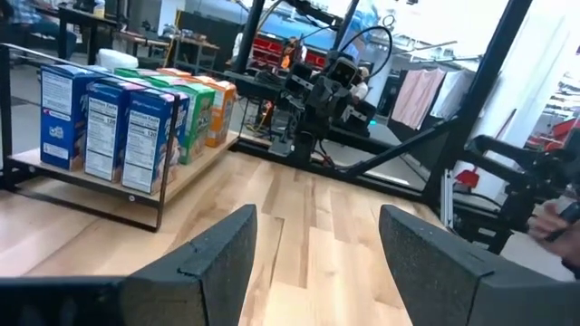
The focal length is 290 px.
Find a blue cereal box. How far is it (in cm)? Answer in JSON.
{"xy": [148, 150], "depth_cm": 33.9}
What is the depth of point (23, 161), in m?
0.361
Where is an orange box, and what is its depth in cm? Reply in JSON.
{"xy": [222, 108], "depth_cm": 56.7}
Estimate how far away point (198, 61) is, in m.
4.439
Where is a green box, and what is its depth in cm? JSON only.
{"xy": [202, 94], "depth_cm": 46.3}
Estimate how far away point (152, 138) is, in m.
0.333
